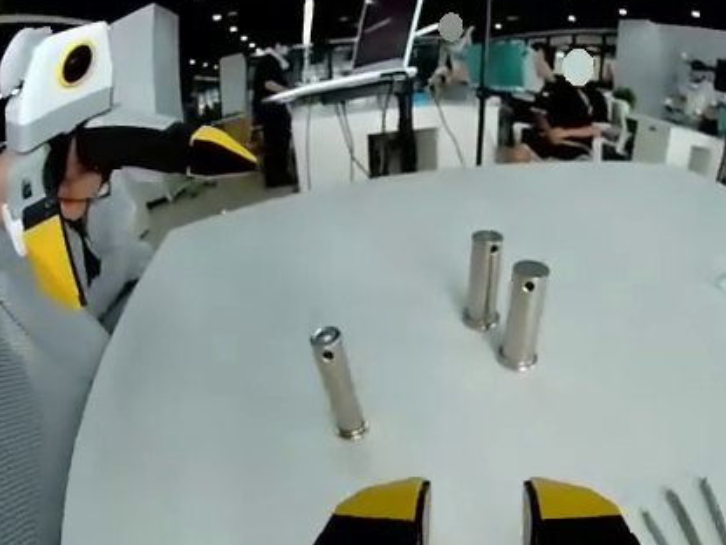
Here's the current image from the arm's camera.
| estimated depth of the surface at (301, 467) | 16 cm |
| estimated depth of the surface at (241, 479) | 16 cm |
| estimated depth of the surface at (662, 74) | 314 cm |
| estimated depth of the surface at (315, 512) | 14 cm |
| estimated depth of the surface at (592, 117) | 192 cm |
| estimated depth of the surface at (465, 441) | 16 cm |
